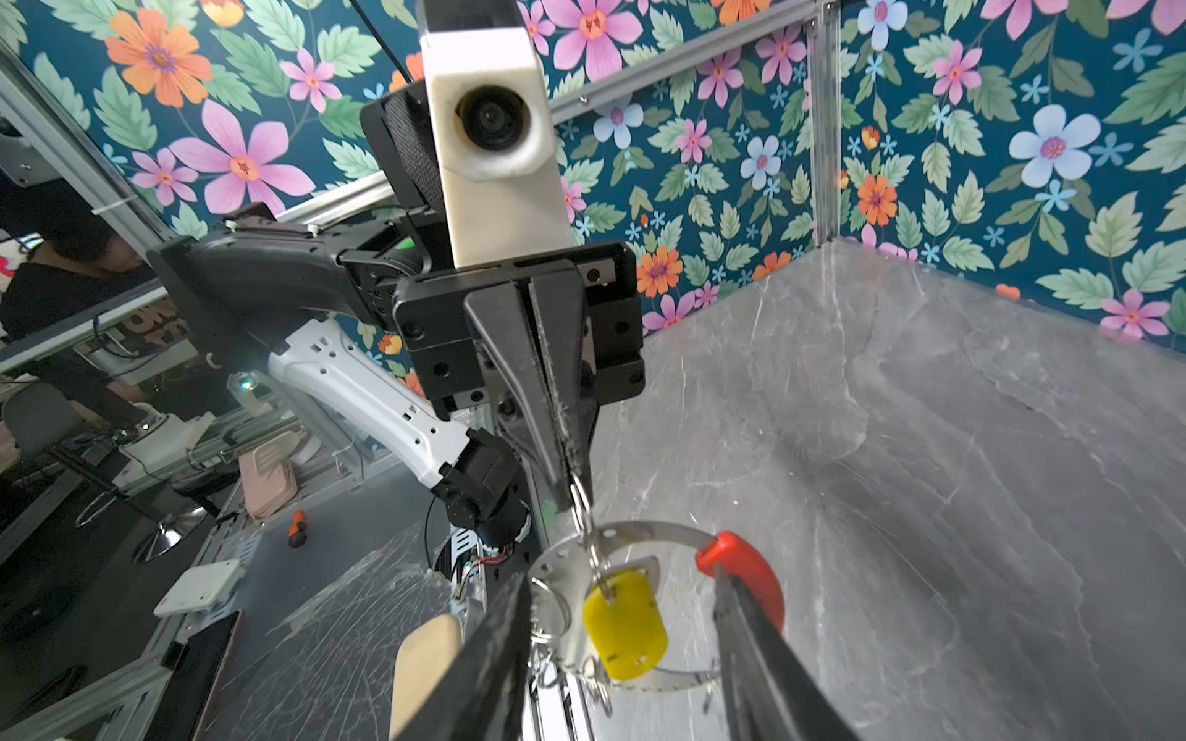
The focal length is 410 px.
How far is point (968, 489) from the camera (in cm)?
41.5
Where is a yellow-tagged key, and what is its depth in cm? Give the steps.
Pixel: (623, 623)
Endpoints: (608, 576), (640, 675)
Apparent span = sqrt((640 - 608)^2 + (675 - 576)^2) = 104 px
True span ≈ 2.7 cm
Distance = focal length * true span / apparent span = 410 * 2.7 / 104 = 10.6 cm
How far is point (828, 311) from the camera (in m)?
0.688
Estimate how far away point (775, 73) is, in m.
0.733
